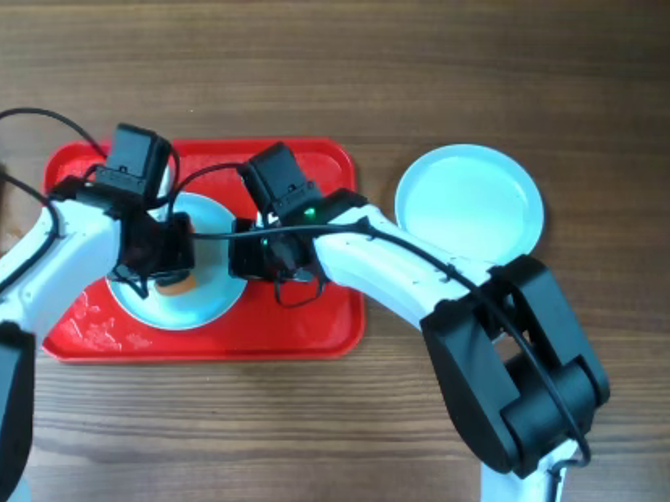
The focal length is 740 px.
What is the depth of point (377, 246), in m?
0.594
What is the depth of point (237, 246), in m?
0.833
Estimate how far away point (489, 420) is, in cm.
48.5
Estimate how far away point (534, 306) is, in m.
0.493
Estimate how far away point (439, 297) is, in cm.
51.3
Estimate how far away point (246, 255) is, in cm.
83.6
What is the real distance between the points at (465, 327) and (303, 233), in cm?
21.6
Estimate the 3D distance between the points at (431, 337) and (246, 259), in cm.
36.7
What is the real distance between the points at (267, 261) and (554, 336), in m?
0.371
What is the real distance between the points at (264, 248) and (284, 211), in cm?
9.0
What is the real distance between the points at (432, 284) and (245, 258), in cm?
33.5
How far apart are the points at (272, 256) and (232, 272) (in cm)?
6.1
